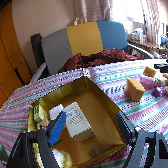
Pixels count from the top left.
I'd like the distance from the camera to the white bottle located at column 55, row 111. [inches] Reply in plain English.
Roughly 10.2 inches from the viewpoint.
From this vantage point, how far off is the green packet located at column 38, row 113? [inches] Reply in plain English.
About 10.1 inches from the camera.
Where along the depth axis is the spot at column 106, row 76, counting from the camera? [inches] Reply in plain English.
Around 15.1 inches.
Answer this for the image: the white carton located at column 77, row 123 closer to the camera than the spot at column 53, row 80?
yes
